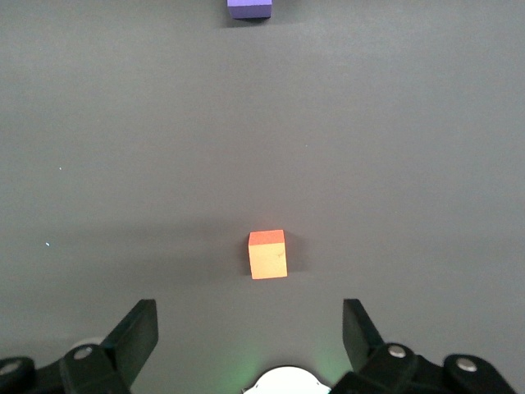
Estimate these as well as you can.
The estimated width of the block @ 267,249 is 58mm.
